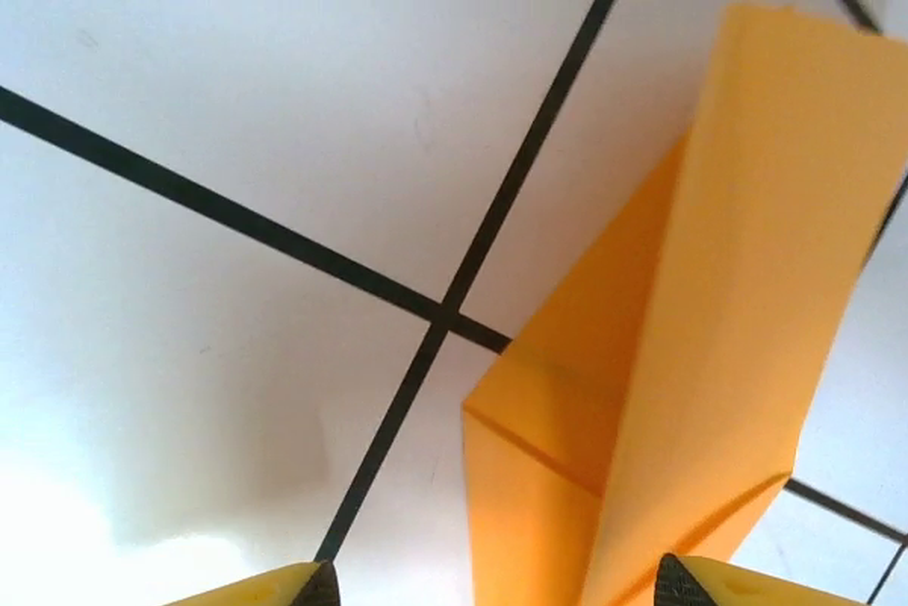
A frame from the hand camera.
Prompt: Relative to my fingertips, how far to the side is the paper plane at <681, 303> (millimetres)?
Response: Right 42 millimetres.

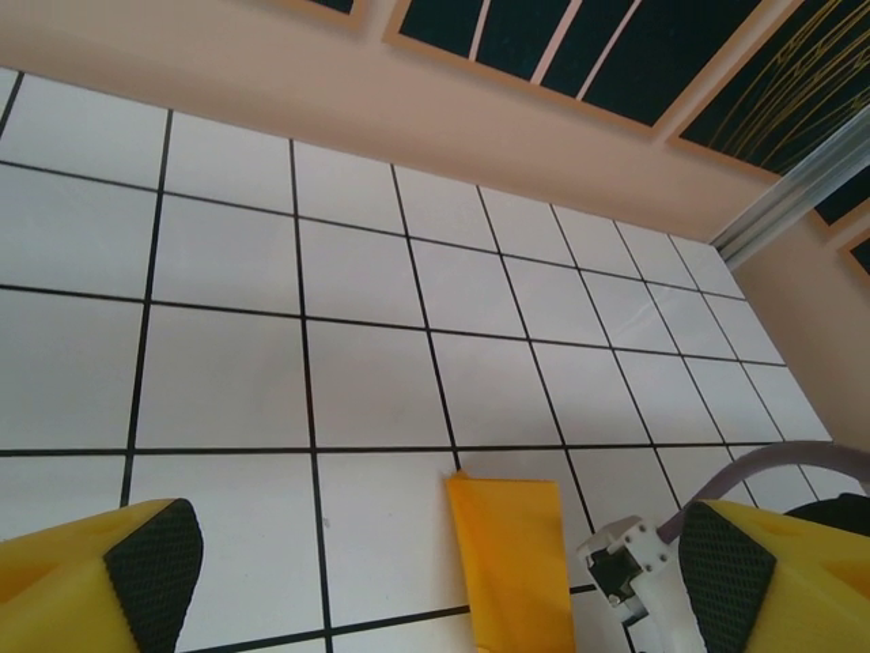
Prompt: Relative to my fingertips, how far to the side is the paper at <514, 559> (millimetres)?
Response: Right 50 millimetres.

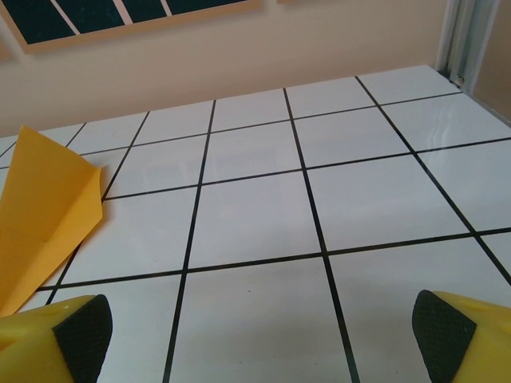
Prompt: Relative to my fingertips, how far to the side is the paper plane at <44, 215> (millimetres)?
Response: Left 191 millimetres.

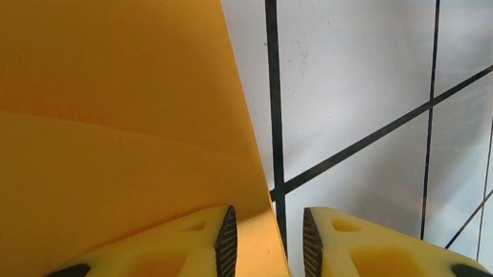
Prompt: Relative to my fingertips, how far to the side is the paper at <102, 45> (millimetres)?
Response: Left 29 millimetres.

